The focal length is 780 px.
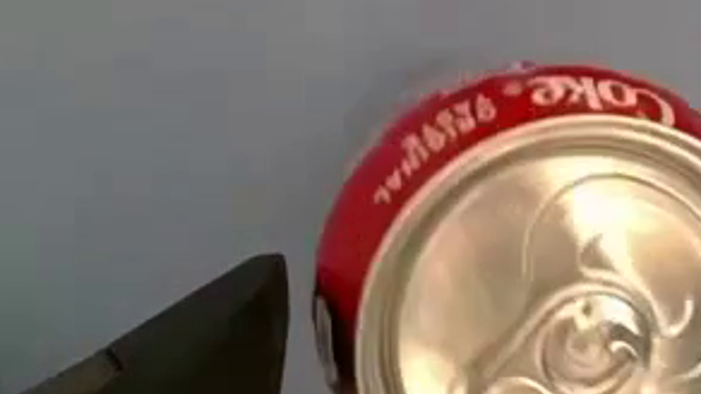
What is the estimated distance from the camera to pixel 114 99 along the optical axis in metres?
0.20

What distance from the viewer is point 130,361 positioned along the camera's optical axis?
3.02 inches

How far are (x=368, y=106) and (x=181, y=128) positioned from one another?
0.05m

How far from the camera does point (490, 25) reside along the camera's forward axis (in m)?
0.20

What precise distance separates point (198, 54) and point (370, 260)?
0.13 meters

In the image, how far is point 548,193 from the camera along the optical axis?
0.252 feet

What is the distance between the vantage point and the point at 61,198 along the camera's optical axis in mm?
210

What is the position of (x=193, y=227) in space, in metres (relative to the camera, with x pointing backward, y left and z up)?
(-0.209, 0.039, -0.007)

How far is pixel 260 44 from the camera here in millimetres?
201

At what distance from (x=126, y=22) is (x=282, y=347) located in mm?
125

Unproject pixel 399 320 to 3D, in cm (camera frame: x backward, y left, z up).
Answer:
(-8.1, -0.5, -1.3)

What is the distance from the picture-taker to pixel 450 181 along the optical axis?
0.08 meters

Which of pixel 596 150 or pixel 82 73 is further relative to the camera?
pixel 82 73

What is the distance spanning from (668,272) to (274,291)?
47mm

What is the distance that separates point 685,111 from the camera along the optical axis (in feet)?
0.25

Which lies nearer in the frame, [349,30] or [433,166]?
[433,166]

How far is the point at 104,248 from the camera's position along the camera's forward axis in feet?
0.69

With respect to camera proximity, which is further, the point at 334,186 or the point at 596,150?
the point at 334,186

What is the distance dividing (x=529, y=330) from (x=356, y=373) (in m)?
0.02

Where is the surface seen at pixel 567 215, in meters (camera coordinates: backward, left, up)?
(-0.077, -0.022, -0.002)
